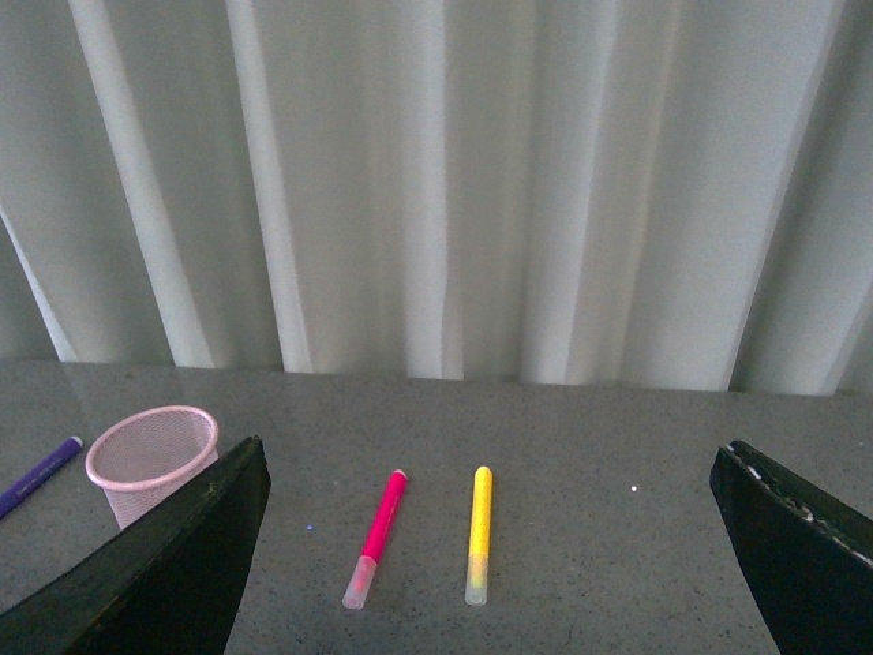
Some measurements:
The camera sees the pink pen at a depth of 417 mm.
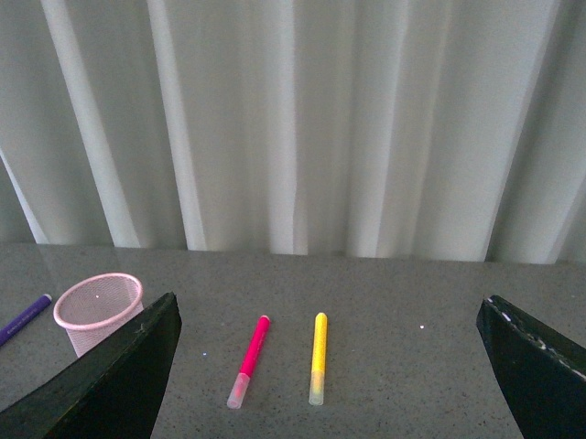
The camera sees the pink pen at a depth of 403 mm.
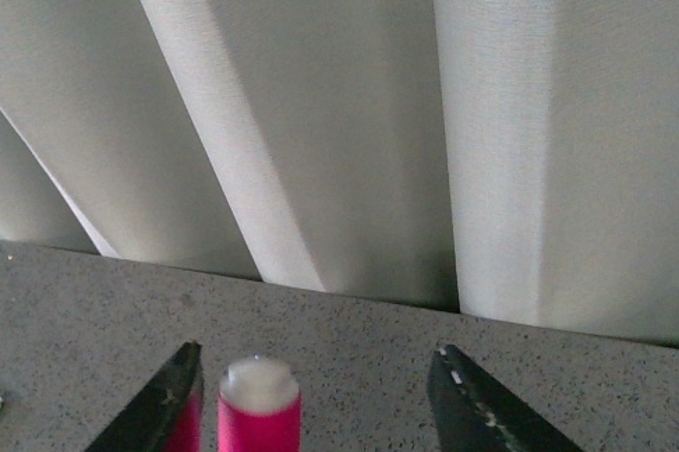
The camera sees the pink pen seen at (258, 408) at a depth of 96 mm.
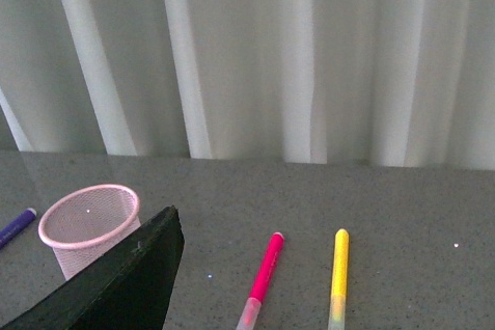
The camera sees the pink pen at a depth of 421 mm.
